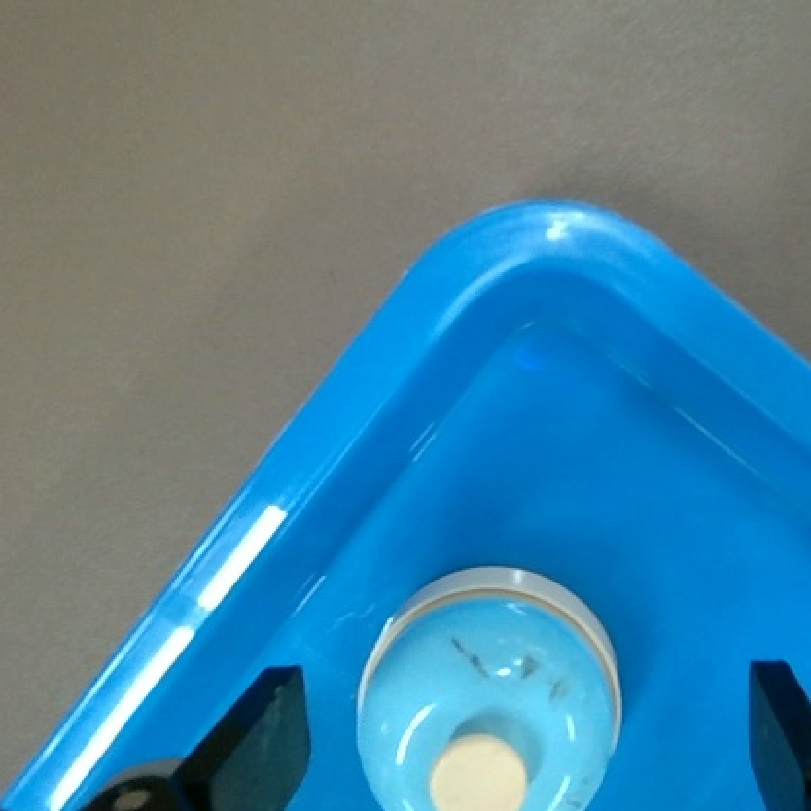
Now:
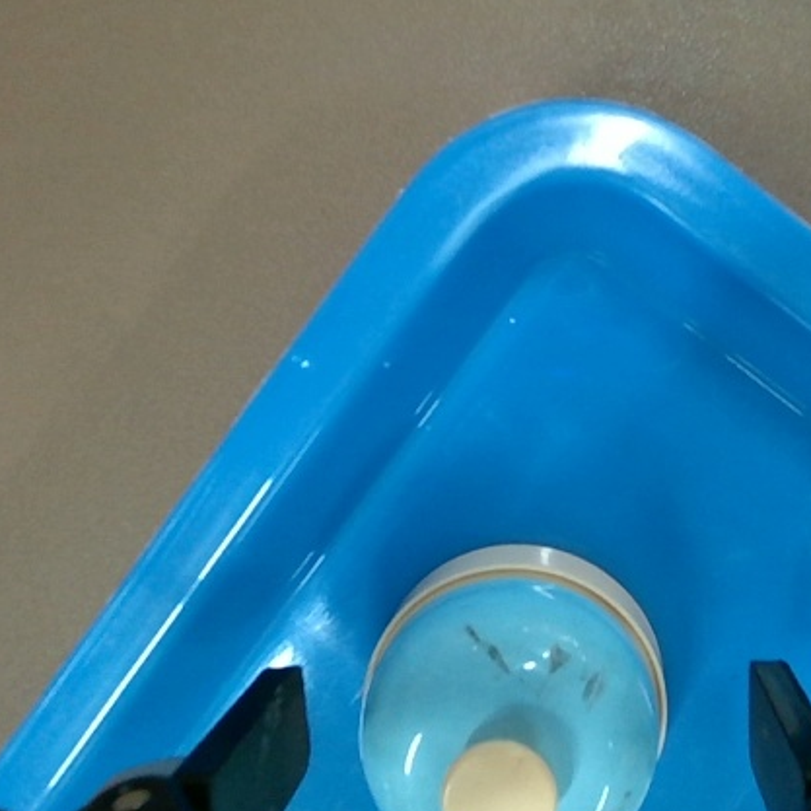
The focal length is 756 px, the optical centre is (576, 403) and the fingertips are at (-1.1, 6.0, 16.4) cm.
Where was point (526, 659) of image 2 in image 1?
[502, 666]
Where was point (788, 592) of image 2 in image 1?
[725, 607]
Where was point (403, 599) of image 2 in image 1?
[395, 614]
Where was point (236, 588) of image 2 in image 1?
[252, 604]
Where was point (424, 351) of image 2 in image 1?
[419, 403]
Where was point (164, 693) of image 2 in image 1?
[184, 695]
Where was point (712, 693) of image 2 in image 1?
[661, 694]
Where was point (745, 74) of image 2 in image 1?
[698, 169]
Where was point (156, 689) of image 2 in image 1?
[180, 692]
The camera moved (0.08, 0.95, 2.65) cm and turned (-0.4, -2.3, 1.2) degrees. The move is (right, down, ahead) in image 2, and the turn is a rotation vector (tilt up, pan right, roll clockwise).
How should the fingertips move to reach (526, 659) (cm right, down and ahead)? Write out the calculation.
In image 1: (502, 666)
Lens distortion: small
Without the rotation = (502, 666) rotated by (0.4, 2.3, -1.2) degrees = (538, 660)
Disparity in x = 538 - 526 = 12 px
Pixels from centre = 538 - 576 = -38 px
Depth = (focal length * move right - pixels from centre * move ahead) / disparity = (756 * 0.08 - (-38) * 2.65) / 12 = (60.48 - (-100.7)) / 12 = 161.18 / 12 = 13.4 cm
Right of the camera = (x - centre x) * depth / focal length = (526 - 576) * 13.4 / 756 = -0.9 cm
Down from the camera = (y - centre y) * depth / focal length = (659 - 403) * 13.4 / 756 = 4.5 cm
Offset = (right, down, depth) - fingertips = (-0.9, 4.5, 13.4) - (-1.1, 6.0, 16.4) = (0.2, -1.5, -3.0) cm
Between the fingers? maybe
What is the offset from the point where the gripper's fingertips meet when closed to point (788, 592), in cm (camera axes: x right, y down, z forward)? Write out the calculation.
In image 1: (725, 607)
Lens distortion: small
Without the rotation = (725, 607) rotated by (0.4, 2.3, -1.2) degrees = (761, 600)
Disparity in x = 761 - 788 = -27 px
Pixels from centre = 761 - 576 = 185 px
Depth = (focal length * move right - pixels from centre * move ahead) / disparity = (756 * 0.08 - 185 * 2.65) / (-27) = (60.48 - 490.25) / (-27) = -429.77 / (-27) = 15.9 cm
Right of the camera = (x - centre x) * depth / focal length = (788 - 576) * 15.9 / 756 = 4.5 cm
Down from the camera = (y - centre y) * depth / focal length = (592 - 403) * 15.9 / 756 = 4.0 cm
Offset = (right, down, depth) - fingertips = (4.5, 4.0, 15.9) - (-1.1, 6.0, 16.4) = (5.6, -2.0, -0.5) cm
Between the fingers? no
